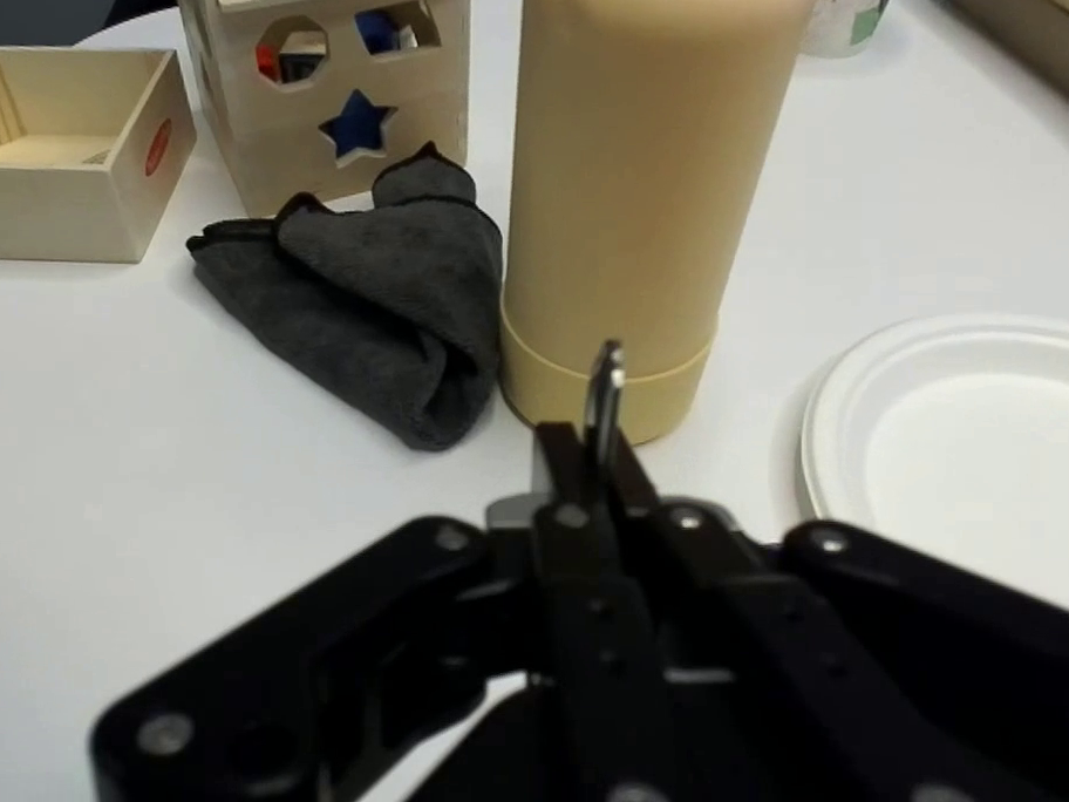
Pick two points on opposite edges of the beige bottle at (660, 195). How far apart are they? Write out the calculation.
True size ≈ 8.3 cm
Edges: (513, 185), (749, 201)
Size in pixels = √((749 - 513)² + (201 - 185)²) = 237 px
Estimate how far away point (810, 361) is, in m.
0.419
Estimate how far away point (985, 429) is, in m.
0.388
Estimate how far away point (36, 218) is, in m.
0.459
